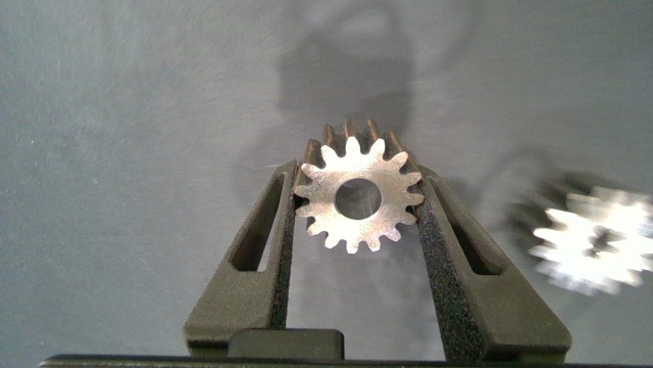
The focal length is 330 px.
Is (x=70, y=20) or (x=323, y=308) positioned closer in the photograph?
(x=70, y=20)

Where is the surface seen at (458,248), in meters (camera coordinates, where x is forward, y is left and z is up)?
(0.084, -0.034, -0.017)

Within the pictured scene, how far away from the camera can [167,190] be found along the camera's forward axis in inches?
6.69

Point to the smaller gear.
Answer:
[356,196]

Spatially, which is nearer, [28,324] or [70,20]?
[70,20]

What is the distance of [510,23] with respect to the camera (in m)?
0.14

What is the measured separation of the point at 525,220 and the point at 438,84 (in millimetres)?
85

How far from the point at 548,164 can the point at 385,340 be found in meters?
0.13

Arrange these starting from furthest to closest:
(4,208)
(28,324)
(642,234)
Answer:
(28,324), (4,208), (642,234)

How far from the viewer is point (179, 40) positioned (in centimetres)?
14.7

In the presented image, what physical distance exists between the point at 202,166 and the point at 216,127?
2.1cm

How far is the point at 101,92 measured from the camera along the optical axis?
15.5cm

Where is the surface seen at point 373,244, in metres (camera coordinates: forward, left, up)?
(0.114, -0.016, -0.021)

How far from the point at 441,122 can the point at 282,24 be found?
3.32 inches

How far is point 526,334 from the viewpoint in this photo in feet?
0.21

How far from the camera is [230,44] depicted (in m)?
0.15

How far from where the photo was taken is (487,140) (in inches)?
6.19

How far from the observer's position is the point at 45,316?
19.8 centimetres
